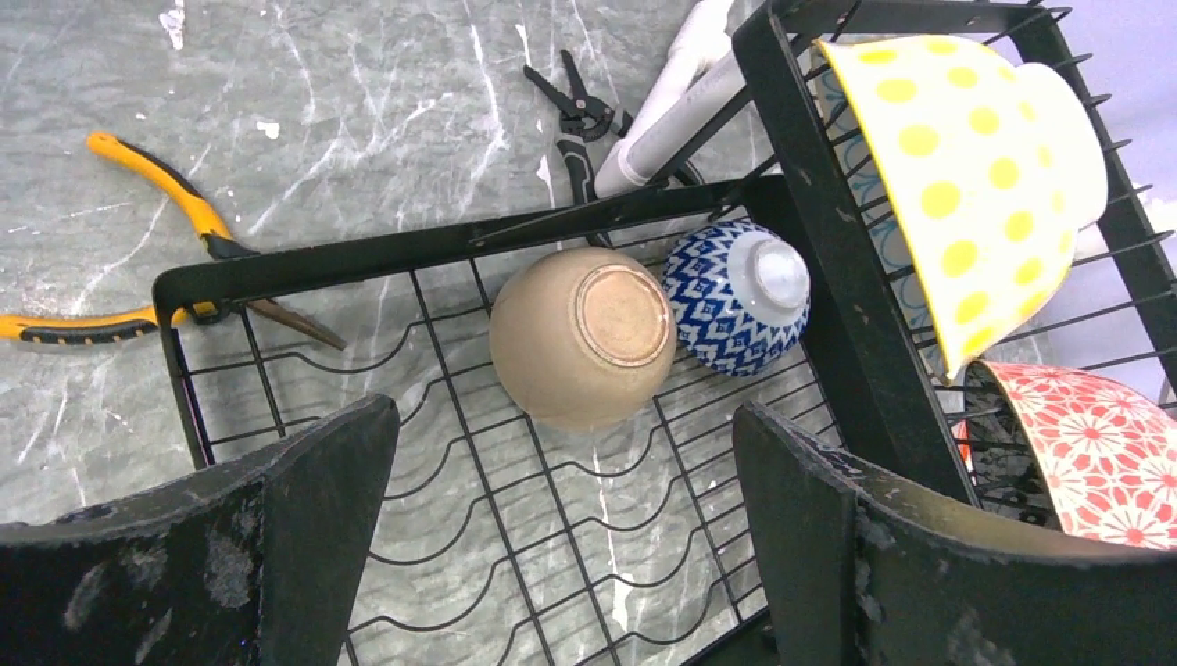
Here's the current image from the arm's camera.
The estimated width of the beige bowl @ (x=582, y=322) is 0.105 m.
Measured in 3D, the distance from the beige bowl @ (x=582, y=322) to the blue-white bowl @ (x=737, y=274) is 0.133 m.
